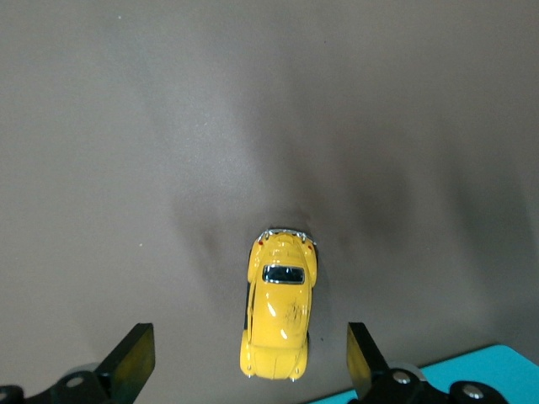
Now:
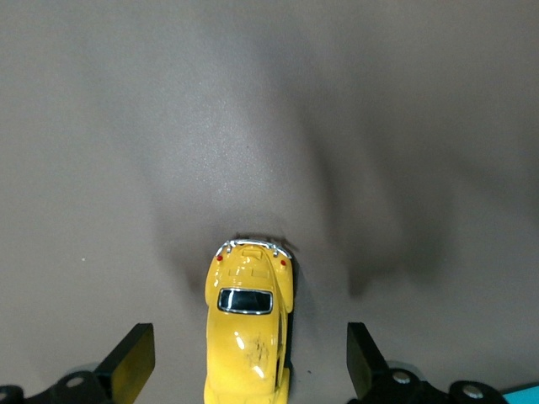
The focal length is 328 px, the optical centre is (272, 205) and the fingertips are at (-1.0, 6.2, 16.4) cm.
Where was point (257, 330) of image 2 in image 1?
[293, 295]
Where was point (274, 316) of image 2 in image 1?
[306, 284]
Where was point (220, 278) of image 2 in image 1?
[262, 257]
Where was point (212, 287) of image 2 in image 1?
[255, 264]
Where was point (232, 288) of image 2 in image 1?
[272, 264]
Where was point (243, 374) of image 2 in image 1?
[281, 330]
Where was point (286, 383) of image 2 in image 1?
[305, 346]
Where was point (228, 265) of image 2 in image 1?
[268, 248]
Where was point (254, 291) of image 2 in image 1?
[290, 267]
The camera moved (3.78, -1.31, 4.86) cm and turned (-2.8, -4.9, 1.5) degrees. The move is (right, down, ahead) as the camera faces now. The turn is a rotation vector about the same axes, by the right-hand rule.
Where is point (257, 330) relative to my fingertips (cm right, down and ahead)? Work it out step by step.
Same point in image 1: (293, 295)
Lens distortion: small
With the camera's turn undone = (293, 295) rotated by (2.8, 4.9, -1.5) degrees = (323, 278)
Shift in x = 323 − 257 = 66 px
Pixels from centre = 323 − 272 = 51 px
Depth = (focal length × move right − pixels from centre × move ahead) / shift = (328 × 3.78 − 51 × 4.86) / 66 = (1239.84 − 247.86) / 66 = 991.98 / 66 = 15.0 cm
Right of the camera = (x − centre x) × depth / focal length = (257 − 272) × 15.0 / 328 = -0.7 cm
Down from the camera = (y − centre y) × depth / focal length = (330 − 205) × 15.0 / 328 = 5.7 cm
Offset = (right, down, depth) − fingertips = (-0.7, 5.7, 15.0) − (-1.0, 6.2, 16.4) = (0.3, -0.5, -1.4) cm
Is that point where the fingertips would close? yes
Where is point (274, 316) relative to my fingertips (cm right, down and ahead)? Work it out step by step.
Same point in image 1: (306, 284)
Lens distortion: small
With the camera's turn undone = (306, 284) rotated by (2.8, 4.9, -1.5) degrees = (336, 267)
Shift in x = 336 − 274 = 62 px
Pixels from centre = 336 − 272 = 64 px
Depth = (focal length × move right − pixels from centre × move ahead) / shift = (328 × 3.78 − 64 × 4.86) / 62 = (1239.84 − 311.04) / 62 = 928.8 / 62 = 15.0 cm
Right of the camera = (x − centre x) × depth / focal length = (274 − 272) × 15.0 / 328 = 0.1 cm
Down from the camera = (y − centre y) × depth / focal length = (316 − 205) × 15.0 / 328 = 5.1 cm
Offset = (right, down, depth) − fingertips = (0.1, 5.1, 15.0) − (-1.0, 6.2, 16.4) = (1.1, -1.1, -1.4) cm
Is that point where the fingertips would close? maybe
